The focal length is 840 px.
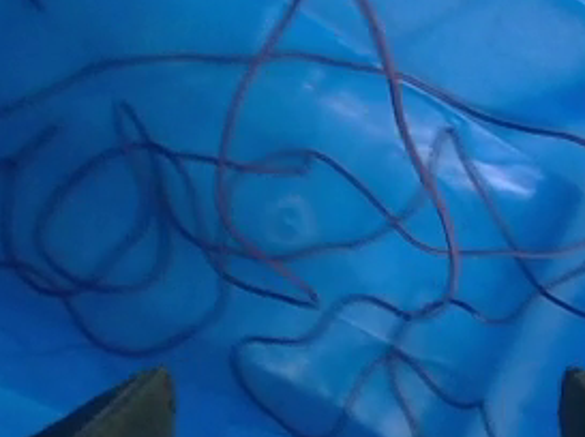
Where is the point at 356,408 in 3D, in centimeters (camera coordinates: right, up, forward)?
(2.2, -6.6, 29.2)

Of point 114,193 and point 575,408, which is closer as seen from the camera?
point 575,408

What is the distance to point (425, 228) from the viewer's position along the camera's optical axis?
11.75 inches

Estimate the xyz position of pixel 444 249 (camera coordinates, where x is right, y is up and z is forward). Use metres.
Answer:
(0.054, -0.011, 0.300)

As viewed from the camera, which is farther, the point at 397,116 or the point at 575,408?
the point at 397,116

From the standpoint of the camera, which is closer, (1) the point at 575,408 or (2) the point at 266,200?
(1) the point at 575,408

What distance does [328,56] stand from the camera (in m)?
0.29

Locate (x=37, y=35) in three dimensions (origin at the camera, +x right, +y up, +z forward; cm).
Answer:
(-7.8, 5.6, 27.2)

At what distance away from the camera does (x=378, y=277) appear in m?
0.29

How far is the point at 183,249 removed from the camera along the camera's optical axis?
0.28 m

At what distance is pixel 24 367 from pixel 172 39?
11.9 centimetres

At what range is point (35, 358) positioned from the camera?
0.791 ft

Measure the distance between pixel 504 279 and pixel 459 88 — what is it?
72 mm

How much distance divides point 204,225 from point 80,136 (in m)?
0.05

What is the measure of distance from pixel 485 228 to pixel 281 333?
83mm

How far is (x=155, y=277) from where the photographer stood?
0.28m

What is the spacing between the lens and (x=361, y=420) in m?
0.29

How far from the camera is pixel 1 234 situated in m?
0.27

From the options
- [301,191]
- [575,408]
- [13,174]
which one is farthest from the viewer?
[301,191]

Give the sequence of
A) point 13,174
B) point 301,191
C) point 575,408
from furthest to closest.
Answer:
point 301,191, point 13,174, point 575,408

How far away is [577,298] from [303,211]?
0.10m

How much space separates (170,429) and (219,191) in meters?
0.13

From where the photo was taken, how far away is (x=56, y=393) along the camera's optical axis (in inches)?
7.53
